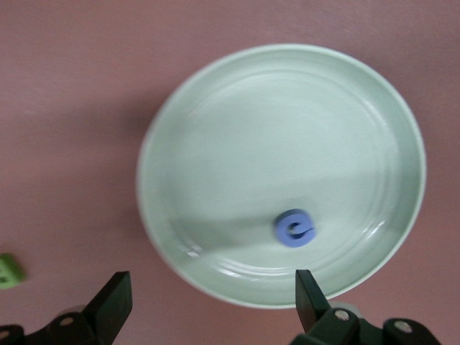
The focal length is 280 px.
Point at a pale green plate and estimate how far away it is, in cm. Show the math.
Location: (215, 93)
Opposite edges: (139, 209), (422, 142)
Size in pixels = sqrt((422 - 139)^2 + (209 - 142)^2) = 291 px
Physical size ≈ 19.6 cm
Depth = focal length * physical size / size in pixels = 280 * 19.6 / 291 = 18.9 cm
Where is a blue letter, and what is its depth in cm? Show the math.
Location: (294, 228)
Opposite edges: (275, 235), (312, 222)
Size in pixels = sqrt((312 - 275)^2 + (235 - 222)^2) = 39 px
Physical size ≈ 3.1 cm
Depth = focal length * physical size / size in pixels = 280 * 3.1 / 39 = 22.3 cm
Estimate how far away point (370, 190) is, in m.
0.212
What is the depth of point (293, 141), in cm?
20.4
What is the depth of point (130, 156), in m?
0.213
